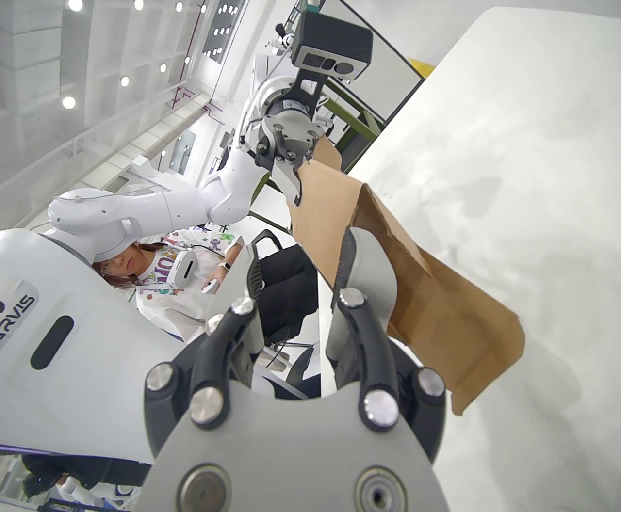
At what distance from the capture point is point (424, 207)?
35.9 centimetres

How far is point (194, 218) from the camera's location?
0.522 meters

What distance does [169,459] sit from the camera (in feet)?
0.153

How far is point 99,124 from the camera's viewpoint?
4.535 m

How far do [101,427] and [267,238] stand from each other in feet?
2.862

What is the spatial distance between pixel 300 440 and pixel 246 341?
3.3 centimetres

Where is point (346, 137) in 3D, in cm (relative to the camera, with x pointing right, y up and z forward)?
(22.8, 57.2, 121.7)

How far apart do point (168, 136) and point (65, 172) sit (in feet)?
7.727

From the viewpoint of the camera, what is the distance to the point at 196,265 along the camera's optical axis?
3.053ft

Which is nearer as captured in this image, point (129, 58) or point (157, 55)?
point (129, 58)

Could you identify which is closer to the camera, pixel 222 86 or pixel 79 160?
pixel 79 160

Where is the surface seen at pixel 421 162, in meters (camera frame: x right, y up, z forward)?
(0.209, 0.146, 0.398)

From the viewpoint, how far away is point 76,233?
0.392 m

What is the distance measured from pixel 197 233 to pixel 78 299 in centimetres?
70.9

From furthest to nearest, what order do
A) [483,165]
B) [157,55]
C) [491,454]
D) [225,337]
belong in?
[157,55], [483,165], [491,454], [225,337]

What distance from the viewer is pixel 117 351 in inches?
12.86

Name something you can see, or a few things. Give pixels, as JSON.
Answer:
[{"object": "carton", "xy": [437, 315]}]

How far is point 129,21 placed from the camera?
3.844 m
